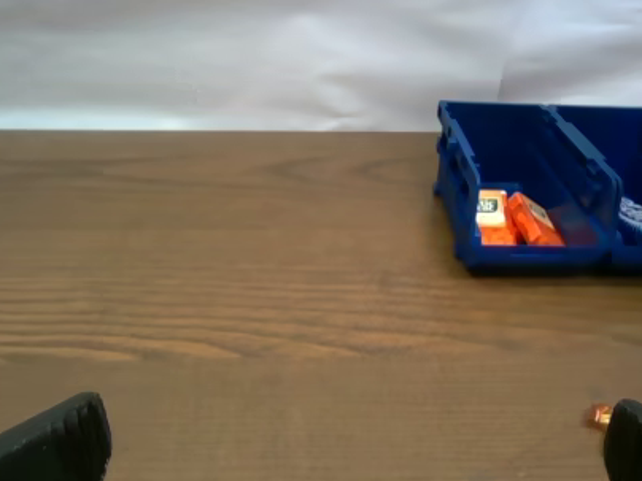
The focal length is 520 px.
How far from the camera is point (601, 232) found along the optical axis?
0.353 metres

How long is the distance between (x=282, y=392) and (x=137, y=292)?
0.461 ft

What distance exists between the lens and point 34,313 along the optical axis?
35.5 centimetres

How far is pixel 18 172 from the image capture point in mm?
526

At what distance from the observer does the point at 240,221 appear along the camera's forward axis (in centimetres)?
44.9

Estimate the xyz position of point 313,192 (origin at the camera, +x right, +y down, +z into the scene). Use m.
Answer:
(-0.006, -0.045, 0.490)

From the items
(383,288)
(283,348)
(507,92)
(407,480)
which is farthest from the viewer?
(507,92)

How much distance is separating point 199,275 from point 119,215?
0.122 metres

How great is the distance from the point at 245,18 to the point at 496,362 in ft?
1.411

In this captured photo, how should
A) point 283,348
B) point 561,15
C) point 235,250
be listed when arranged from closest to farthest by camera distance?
point 283,348
point 235,250
point 561,15

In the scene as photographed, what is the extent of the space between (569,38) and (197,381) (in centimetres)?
51.5

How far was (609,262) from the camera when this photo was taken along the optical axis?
366 millimetres

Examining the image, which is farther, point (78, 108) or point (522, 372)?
point (78, 108)

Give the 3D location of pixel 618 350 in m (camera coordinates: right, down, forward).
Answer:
(0.193, 0.071, 0.322)

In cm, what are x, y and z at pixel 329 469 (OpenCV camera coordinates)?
(0.5, 11.5, 25.8)

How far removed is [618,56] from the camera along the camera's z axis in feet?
1.825

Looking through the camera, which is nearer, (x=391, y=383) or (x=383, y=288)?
(x=391, y=383)

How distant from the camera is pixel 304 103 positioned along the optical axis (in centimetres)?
59.5

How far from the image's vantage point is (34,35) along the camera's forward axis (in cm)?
56.2

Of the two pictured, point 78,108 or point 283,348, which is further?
point 78,108

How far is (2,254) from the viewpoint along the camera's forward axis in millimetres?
410

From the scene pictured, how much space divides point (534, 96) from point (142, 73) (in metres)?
0.445

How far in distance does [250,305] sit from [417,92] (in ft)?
1.138
